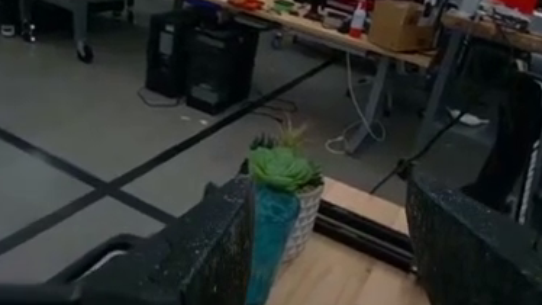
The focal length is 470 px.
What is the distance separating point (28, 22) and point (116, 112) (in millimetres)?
1308

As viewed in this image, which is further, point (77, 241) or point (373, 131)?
point (373, 131)

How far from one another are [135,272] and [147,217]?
7.088ft

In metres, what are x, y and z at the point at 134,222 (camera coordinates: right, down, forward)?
(-0.588, 0.300, 2.088)

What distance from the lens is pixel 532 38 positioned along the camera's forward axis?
225.1cm

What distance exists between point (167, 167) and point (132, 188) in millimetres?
260

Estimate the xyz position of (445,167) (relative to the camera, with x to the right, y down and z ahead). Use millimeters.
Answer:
(1145, 98, 3025)

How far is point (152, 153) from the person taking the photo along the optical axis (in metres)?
2.61

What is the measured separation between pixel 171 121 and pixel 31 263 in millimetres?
1361

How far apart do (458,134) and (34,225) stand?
2.92 metres

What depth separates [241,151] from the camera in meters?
2.81

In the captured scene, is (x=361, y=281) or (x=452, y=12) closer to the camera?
(x=361, y=281)

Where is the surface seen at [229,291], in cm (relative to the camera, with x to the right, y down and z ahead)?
(-0.7, 2.3, 8.2)

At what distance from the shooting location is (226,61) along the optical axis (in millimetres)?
3091

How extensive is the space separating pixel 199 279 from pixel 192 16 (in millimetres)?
3337

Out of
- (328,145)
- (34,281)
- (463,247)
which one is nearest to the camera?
(463,247)

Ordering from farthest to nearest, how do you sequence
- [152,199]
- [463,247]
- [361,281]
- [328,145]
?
[328,145] → [152,199] → [361,281] → [463,247]

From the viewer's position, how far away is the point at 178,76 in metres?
3.22

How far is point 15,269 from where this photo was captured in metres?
1.75

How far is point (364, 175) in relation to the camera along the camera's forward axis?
9.268 feet

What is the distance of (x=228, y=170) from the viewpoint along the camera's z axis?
2.60m

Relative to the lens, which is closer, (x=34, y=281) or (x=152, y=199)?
(x=34, y=281)

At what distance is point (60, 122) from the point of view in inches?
107.05
